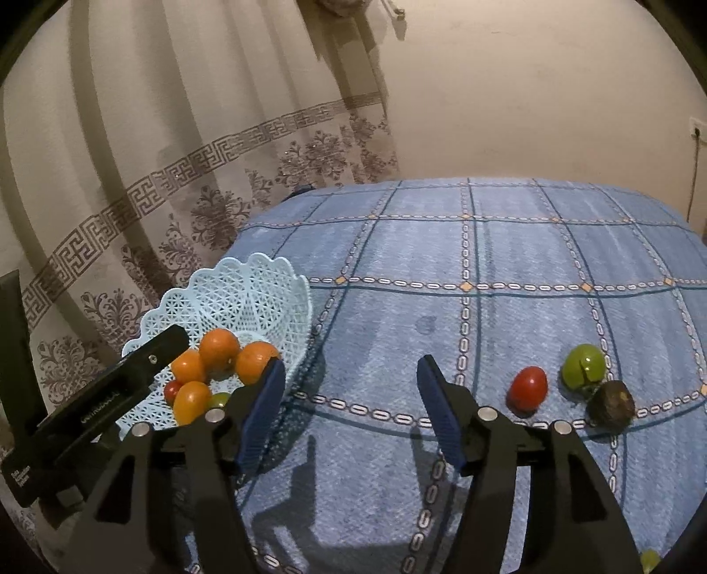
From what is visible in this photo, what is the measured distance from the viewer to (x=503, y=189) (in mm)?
366

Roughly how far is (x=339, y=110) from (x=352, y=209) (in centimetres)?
64.8

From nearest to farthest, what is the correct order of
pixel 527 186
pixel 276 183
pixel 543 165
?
pixel 527 186 → pixel 276 183 → pixel 543 165

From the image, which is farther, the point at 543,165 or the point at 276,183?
the point at 543,165

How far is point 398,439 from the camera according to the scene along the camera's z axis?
0.156 metres

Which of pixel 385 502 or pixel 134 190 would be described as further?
pixel 134 190

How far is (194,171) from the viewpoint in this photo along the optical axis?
1.306 ft

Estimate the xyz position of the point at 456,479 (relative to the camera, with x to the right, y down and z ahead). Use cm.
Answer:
(6.3, 11.3, 12.6)

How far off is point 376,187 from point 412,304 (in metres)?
0.308

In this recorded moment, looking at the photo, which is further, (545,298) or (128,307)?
(128,307)

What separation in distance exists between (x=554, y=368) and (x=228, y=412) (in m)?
0.206

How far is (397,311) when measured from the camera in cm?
24.0

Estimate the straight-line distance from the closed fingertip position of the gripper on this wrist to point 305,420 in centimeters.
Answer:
8.4

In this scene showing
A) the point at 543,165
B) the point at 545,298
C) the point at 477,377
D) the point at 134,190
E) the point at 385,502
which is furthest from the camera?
the point at 543,165

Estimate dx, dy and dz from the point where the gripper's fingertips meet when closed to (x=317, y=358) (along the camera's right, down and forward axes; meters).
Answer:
(-0.029, 0.019, 0.092)

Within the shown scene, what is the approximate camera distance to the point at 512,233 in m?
0.275

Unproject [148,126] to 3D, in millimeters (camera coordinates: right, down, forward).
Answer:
(-328, -268, 284)

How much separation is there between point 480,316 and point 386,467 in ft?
0.463

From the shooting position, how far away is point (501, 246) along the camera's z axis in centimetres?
26.4

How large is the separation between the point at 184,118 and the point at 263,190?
269 mm

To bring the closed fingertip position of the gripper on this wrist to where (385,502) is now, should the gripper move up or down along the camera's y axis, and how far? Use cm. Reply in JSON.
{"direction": "down", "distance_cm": 9.1}

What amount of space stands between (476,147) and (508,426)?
1.096 metres

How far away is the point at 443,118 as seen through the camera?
847mm

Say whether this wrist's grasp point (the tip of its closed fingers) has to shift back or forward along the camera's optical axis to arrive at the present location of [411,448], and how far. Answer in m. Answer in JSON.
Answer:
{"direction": "forward", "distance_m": 0.021}

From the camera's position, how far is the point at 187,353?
0.213m

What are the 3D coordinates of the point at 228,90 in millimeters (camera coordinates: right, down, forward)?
(-244, -399, 388)

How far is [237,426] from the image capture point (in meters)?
0.071
